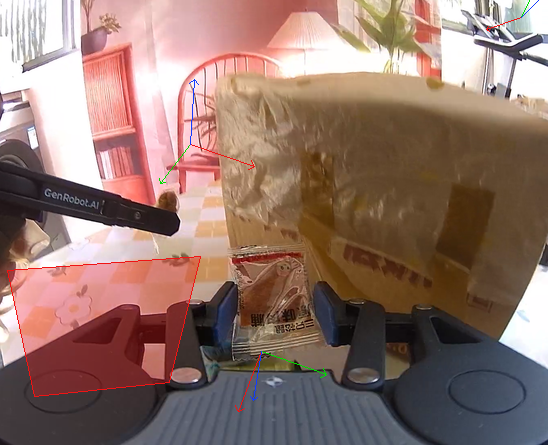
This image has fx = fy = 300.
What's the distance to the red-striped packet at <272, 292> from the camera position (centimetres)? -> 14.6 cm
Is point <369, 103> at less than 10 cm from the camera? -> no
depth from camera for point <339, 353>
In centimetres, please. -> 24.5 cm
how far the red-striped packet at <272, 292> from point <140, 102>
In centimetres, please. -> 92.0 cm
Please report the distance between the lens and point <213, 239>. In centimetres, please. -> 44.8 cm
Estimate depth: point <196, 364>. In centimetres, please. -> 6.2 cm
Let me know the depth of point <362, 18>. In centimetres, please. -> 76.1 cm
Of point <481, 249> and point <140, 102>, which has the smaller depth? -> point <481, 249>
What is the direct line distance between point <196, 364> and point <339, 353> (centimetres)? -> 21.5 cm
